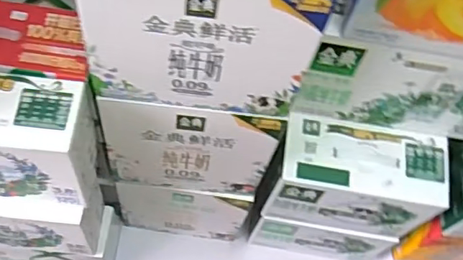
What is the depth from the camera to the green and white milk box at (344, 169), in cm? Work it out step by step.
Edges: (279, 164), (449, 192)
Physical span across the view: about 32.1 cm
Span in the image = sqrt((449 - 279)^2 + (192 - 164)^2) = 172 px
Focal length: about 540 px
Depth = focal length * physical span / span in the image = 540 * 32.1 / 172 = 100.8 cm
